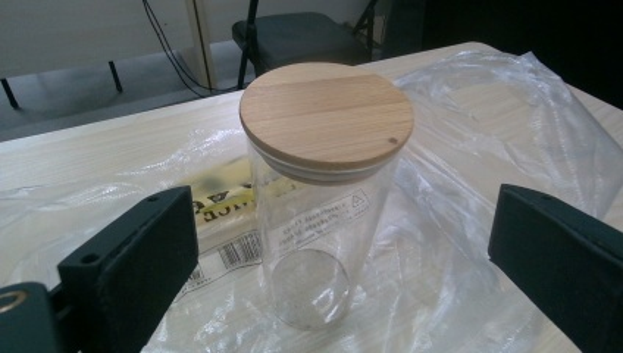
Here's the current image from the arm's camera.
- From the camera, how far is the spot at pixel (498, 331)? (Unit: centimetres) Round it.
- Approx. 21 cm
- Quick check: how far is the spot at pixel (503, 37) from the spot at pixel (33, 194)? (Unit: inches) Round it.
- Approx. 50 in
